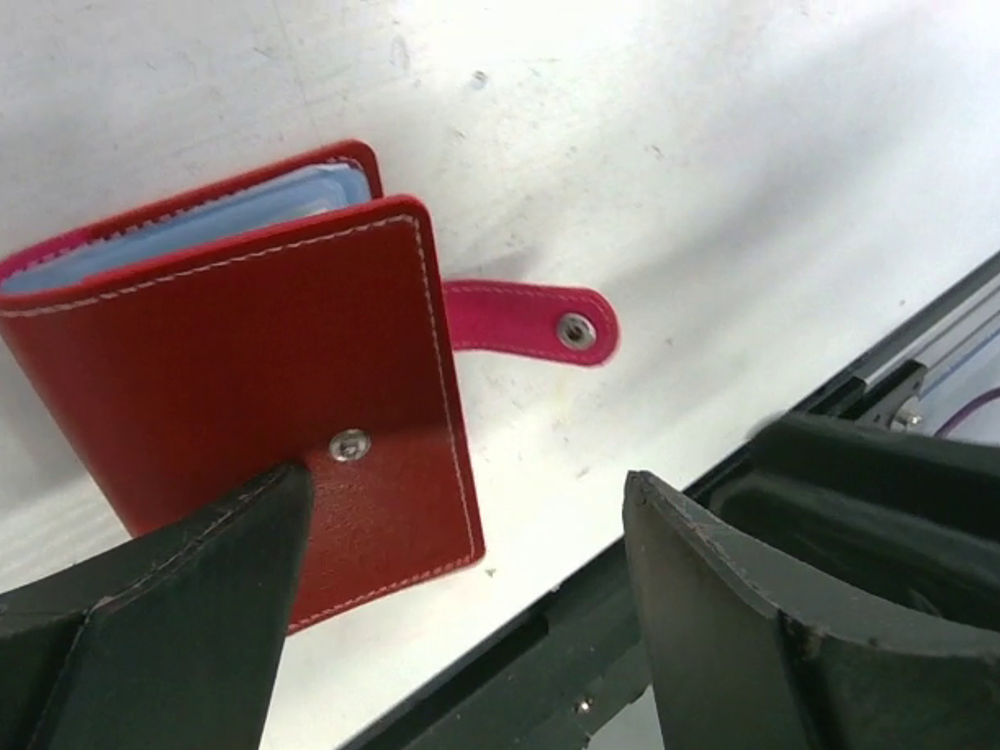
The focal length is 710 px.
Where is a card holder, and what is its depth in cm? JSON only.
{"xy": [233, 352], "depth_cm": 12.6}
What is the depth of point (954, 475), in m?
0.142
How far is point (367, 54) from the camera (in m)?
0.143
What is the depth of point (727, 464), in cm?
33.9
